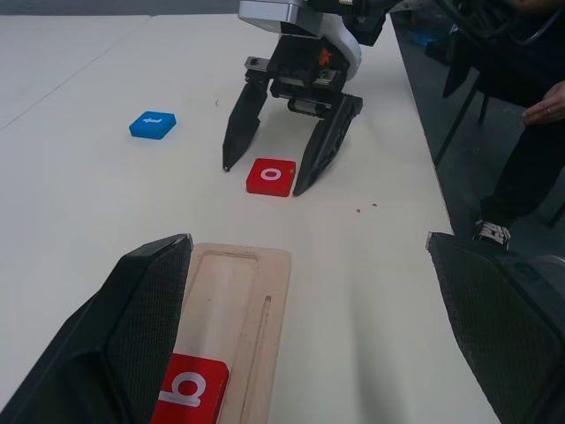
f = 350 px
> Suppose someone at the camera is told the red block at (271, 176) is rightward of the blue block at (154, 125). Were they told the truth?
yes
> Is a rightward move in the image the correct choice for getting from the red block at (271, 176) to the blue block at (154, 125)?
no
